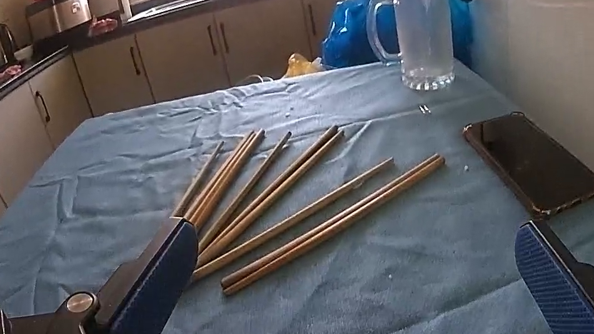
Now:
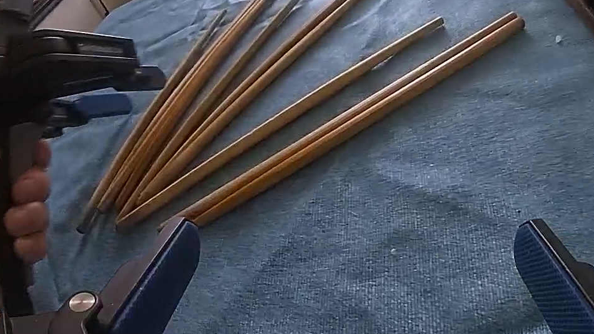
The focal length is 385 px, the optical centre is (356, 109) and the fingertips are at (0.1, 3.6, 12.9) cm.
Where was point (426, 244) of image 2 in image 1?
[407, 271]
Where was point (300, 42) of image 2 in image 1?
[297, 170]
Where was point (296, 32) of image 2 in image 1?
[292, 163]
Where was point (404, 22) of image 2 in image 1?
[368, 160]
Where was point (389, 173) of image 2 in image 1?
[377, 241]
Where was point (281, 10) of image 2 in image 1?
[274, 148]
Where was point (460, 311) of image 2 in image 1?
[434, 297]
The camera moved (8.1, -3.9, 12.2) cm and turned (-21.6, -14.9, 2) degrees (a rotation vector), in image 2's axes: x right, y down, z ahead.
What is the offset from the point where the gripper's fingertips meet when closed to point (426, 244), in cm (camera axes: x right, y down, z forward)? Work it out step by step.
In image 1: (407, 271)
Lens distortion: too large to triangulate
Estimated depth ≈ 14.2 cm
Right of the camera ≈ 2.7 cm
Down from the camera ≈ 5.3 cm
Offset = (right, down, depth) − fingertips = (2.7, 5.3, 14.2) − (0.1, 3.6, 12.9) = (2.6, 1.7, 1.3) cm
Between the fingers? no
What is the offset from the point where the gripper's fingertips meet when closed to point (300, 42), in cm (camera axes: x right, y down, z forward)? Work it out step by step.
In image 1: (297, 170)
Lens distortion: small
With the camera's turn undone = (297, 170) rotated by (21.6, 14.9, -2) degrees = (398, 22)
Disparity in x = 398 − 300 = 98 px
Pixels from centre = 398 − 356 = 42 px
Depth = (focal length × move right − pixels from centre × move ahead) ÷ disparity = (385 × 8.1 − 42 × 12.2) ÷ 98 = (3118.5 − 512.4) ÷ 98 = 2606.1 ÷ 98 = 26.6 cm
Right of the camera = (x − centre x) × depth ÷ focal length = (300 − 356) × 26.6 ÷ 385 = -3.9 cm
Down from the camera = (y − centre y) × depth ÷ focal length = (42 − 109) × 26.6 ÷ 385 = -4.6 cm
Offset = (right, down, depth) − fingertips = (-3.9, -4.6, 26.6) − (0.1, 3.6, 12.9) = (-4.0, -8.2, 13.7) cm
Between the fingers? no
